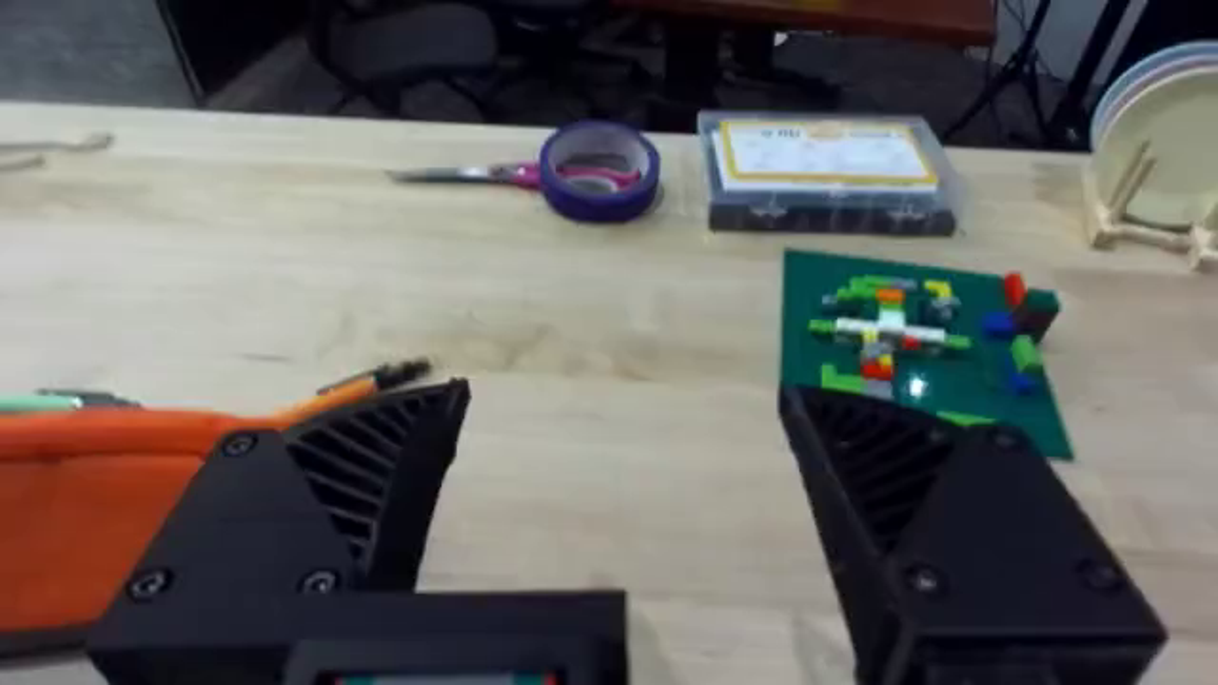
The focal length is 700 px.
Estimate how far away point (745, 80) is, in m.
2.52
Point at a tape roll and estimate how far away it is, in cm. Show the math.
Pixel: (585, 198)
Opposite edges: (541, 171), (659, 171)
Span in the image = 659 − 541 = 118 px
Physical span ≈ 9.2 cm
Distance from the camera = focal length × physical span ÷ span in the image = 700 × 9.2 ÷ 118 = 54.6 cm
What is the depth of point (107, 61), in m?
2.84
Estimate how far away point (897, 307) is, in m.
0.44
